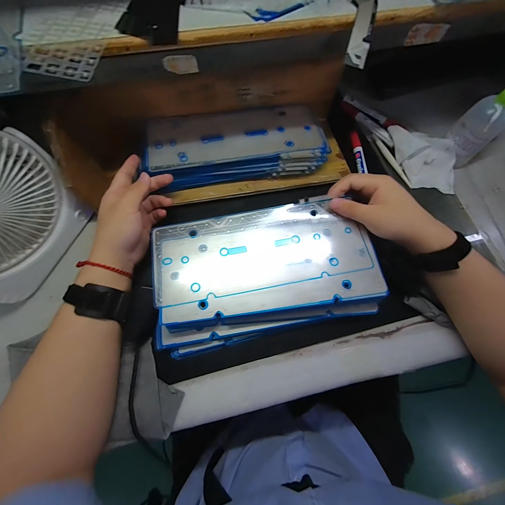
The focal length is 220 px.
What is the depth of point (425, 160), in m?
0.381
